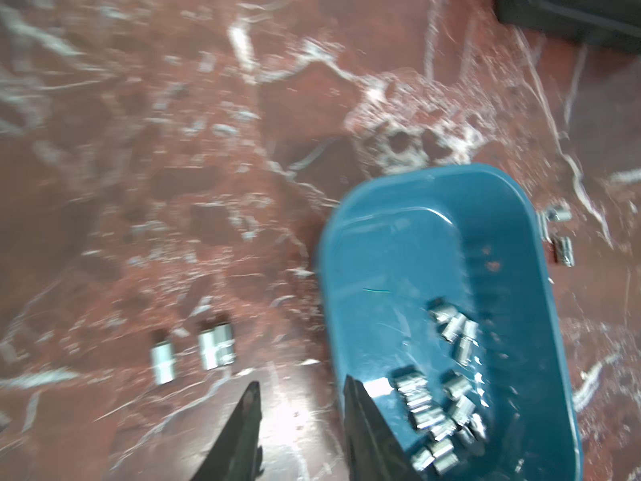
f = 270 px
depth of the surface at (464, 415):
0.238 meters
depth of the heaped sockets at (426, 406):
0.230 meters
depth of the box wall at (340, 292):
0.224 meters
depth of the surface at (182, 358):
0.190 meters
